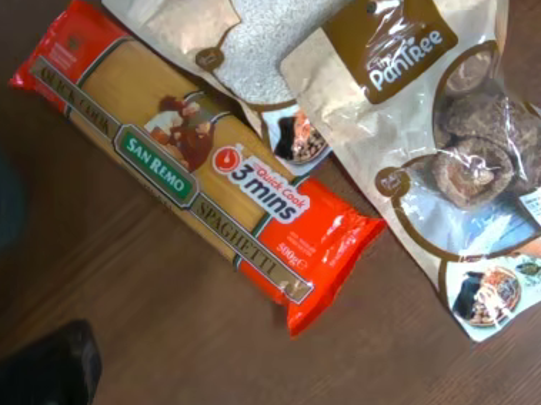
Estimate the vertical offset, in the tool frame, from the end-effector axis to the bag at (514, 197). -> Down: 0.066 metres.
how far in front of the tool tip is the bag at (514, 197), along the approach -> 0.195 metres.
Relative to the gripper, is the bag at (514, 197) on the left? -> No.
